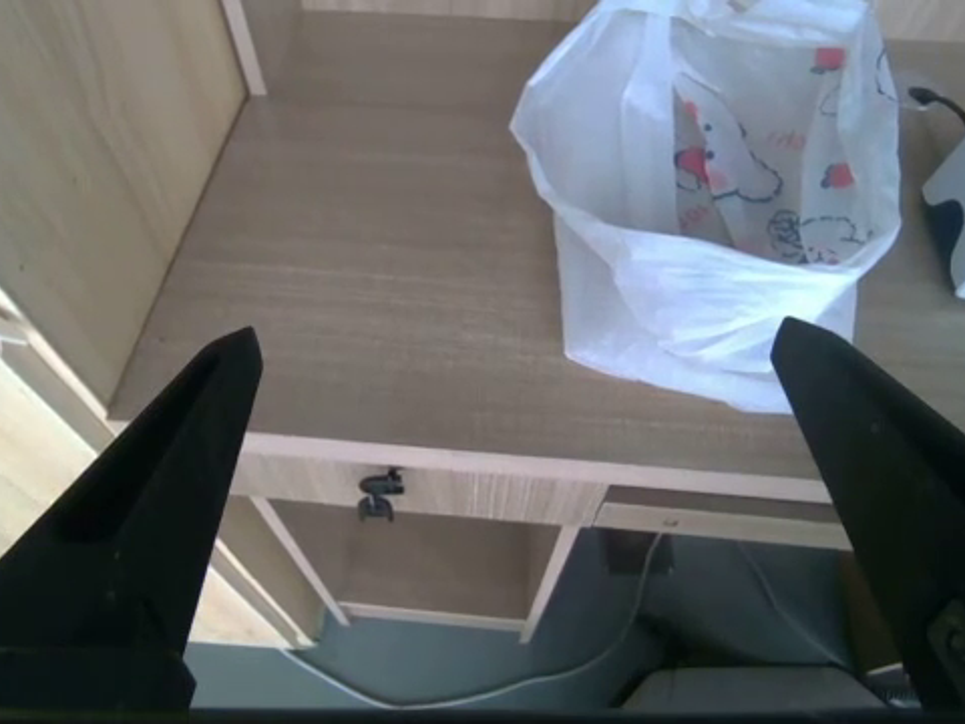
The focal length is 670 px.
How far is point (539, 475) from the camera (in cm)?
39.0
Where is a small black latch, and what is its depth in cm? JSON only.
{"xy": [378, 485], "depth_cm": 41.8}
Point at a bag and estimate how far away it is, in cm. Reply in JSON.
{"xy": [704, 123], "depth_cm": 50.5}
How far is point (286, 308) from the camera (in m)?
0.435
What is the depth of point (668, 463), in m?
0.372
